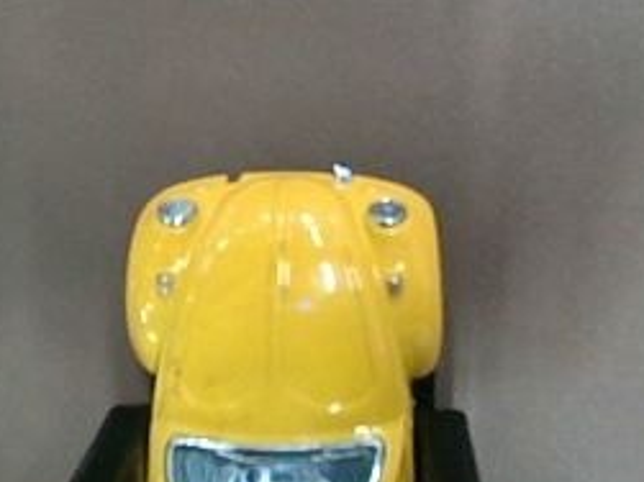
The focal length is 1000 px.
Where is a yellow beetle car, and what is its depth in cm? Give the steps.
Position in the image: (278, 470)
Edges: (150, 442), (411, 442)
Size in pixels = 411 − 150 = 261 px
Real size ≈ 3.5 cm
Depth = focal length × real size ÷ size in pixels = 1000 × 3.5 ÷ 261 = 13.4 cm
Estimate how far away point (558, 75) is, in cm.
15.4
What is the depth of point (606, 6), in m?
0.15
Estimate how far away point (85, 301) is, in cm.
16.3
